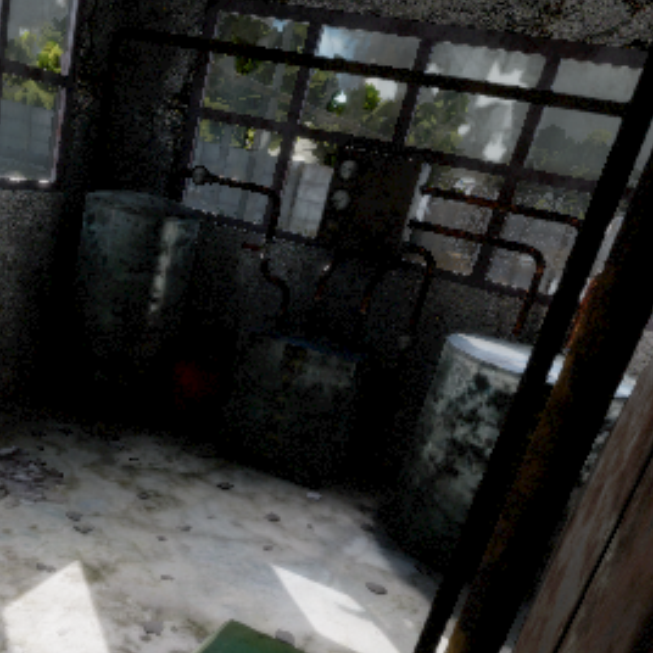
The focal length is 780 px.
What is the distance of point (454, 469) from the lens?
801 centimetres

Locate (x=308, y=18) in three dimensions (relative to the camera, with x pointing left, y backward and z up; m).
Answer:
(0.35, -9.94, 3.38)

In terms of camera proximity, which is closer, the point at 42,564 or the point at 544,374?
the point at 544,374

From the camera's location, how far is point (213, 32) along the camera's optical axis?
1026 centimetres

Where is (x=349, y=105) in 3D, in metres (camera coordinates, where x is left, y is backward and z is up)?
(-0.66, -47.26, 11.48)

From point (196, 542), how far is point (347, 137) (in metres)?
5.16

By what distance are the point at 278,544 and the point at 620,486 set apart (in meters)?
4.94

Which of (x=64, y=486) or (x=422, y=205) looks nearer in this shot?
(x=64, y=486)

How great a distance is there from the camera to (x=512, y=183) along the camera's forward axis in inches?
375

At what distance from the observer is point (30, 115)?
158ft

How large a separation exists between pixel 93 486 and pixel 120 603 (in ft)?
7.21

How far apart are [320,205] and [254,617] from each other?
127 feet

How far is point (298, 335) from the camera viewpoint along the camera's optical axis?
9.82 meters

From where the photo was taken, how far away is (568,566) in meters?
3.69

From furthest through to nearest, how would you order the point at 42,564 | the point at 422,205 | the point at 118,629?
the point at 422,205
the point at 42,564
the point at 118,629

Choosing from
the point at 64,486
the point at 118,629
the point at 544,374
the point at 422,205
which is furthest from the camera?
the point at 422,205

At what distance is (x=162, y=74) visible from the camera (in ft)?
34.3

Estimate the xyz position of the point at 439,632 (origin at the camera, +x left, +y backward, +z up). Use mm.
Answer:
(-664, -4609, -1828)

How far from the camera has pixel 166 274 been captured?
31.2 ft

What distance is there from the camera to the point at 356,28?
9812 millimetres

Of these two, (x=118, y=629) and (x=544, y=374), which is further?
(x=118, y=629)

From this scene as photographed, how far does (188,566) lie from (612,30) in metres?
6.68

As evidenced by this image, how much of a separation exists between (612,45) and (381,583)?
18.9 ft
